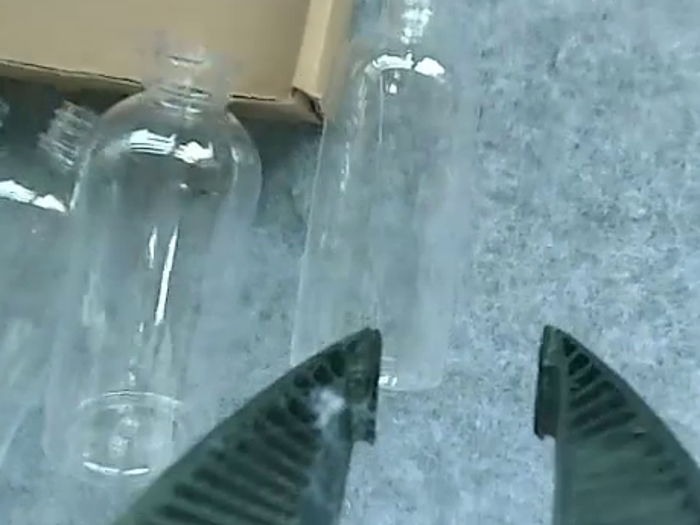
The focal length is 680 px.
Please check if the bare-necked bottle at (169, 177)'s width goes beyond 2 cm. Return a boolean.

True

Guess how far the bare-necked bottle at (169, 177) is from the lens. Round it.

~16 cm

